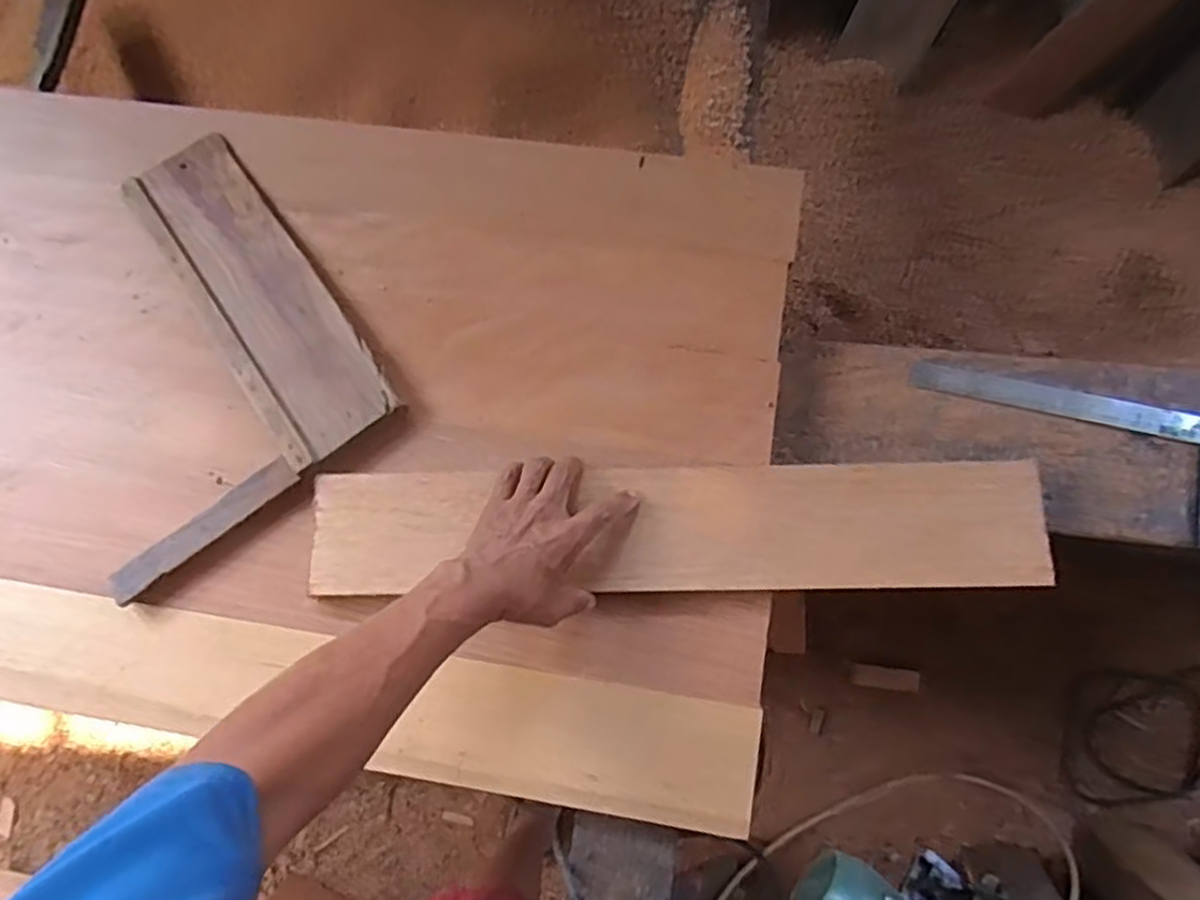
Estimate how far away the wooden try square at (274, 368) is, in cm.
71.8
